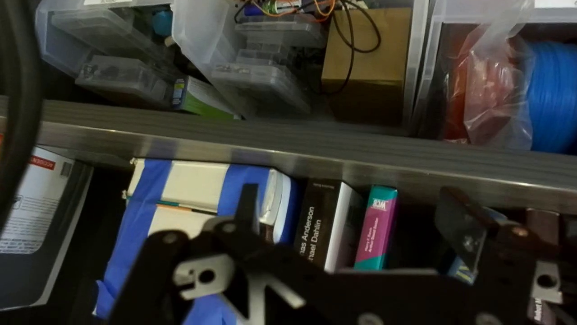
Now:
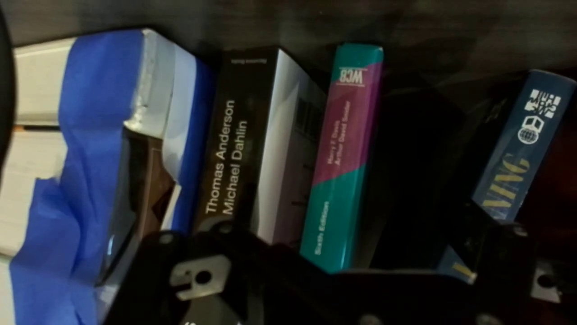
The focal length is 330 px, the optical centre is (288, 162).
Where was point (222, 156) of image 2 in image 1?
[305, 238]
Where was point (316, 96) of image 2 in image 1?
[359, 202]
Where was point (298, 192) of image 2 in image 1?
[344, 261]
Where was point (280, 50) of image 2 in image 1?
[342, 182]
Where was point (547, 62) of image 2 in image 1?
[491, 204]
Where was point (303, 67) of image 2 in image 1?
[354, 188]
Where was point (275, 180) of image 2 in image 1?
[333, 255]
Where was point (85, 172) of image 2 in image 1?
hidden
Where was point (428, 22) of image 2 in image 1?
[420, 185]
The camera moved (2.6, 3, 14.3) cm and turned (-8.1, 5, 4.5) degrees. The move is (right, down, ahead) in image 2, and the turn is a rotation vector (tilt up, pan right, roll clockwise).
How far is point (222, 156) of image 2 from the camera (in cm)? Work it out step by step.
In image 1: (305, 238)
Lens distortion: small
Corrected for the turn = (305, 238) rotated by (8.1, -5, -4.5) degrees = (280, 190)
Shift in x = 280 - 222 = 58 px
Pixels from centre = 280 - 288 = -8 px
Depth = (focal length × move right - pixels from centre × move ahead) / shift = (330 × 2.6 - (-8) × 14.3) / 58 = (858 - (-114.4)) / 58 = 972.4 / 58 = 16.8 cm
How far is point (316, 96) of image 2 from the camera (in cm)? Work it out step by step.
In image 1: (359, 202)
Lens distortion: small
Corrected for the turn = (359, 202) rotated by (8.1, -5, -4.5) degrees = (330, 150)
Shift in y = 150 - 96 = 54 px
Pixels from centre = 150 - 162 = -12 px
Depth = (focal length × move down - pixels from centre × move ahead) / shift = (330 × 3 - (-12) × 14.3) / 54 = (990 - (-171.6)) / 54 = 1161.6 / 54 = 21.5 cm
